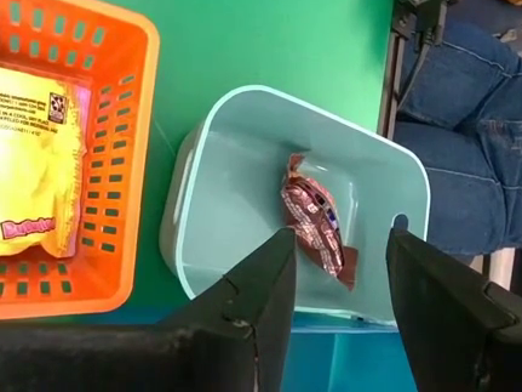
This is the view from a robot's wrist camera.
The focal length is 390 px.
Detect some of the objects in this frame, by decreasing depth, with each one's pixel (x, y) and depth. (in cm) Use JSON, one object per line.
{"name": "light blue plastic bin", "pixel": [325, 353], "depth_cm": 26.9}
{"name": "brown wrapped candy", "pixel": [309, 206], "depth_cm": 23.2}
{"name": "light blue plastic bin", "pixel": [223, 202], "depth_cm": 22.8}

